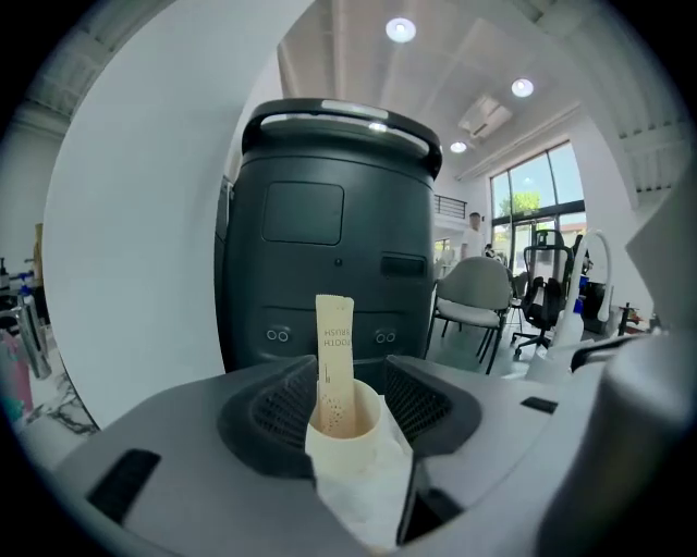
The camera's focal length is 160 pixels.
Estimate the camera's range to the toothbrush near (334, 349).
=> ~170 mm
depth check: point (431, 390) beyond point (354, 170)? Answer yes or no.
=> no
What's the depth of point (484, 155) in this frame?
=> ~3867 mm
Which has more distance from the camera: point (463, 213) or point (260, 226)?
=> point (463, 213)
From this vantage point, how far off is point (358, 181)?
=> ~308 mm
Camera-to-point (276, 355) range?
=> ~316 mm
